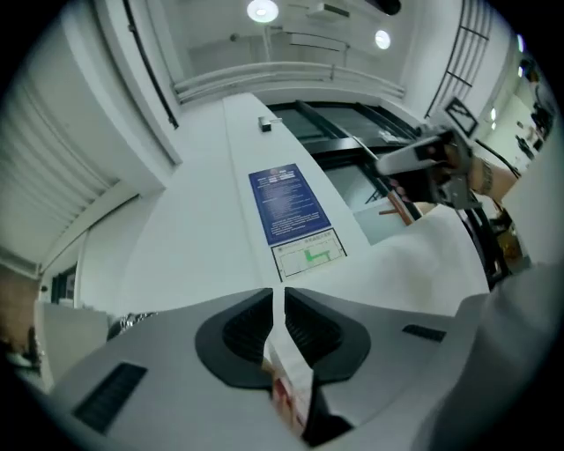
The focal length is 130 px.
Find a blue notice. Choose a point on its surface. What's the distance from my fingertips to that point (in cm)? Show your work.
Where the fingertips would meet: pixel (288, 284), depth ≈ 11.0 cm
Blue notice: pixel (291, 211), depth ≈ 63.3 cm
Forward = object depth - fingertip depth = 63.3 - 11.0 = 52.3 cm
Right of the fingertips ≈ 4.7 cm
Down from the fingertips ≈ -10.6 cm
Straight-line distance = sqrt(forward^2 + right^2 + down^2) = sqrt(52.3^2 + 4.7^2 + (-10.6)^2) = 53.6 cm
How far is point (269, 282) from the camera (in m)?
0.496
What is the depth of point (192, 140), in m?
1.076
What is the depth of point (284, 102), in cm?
219.4
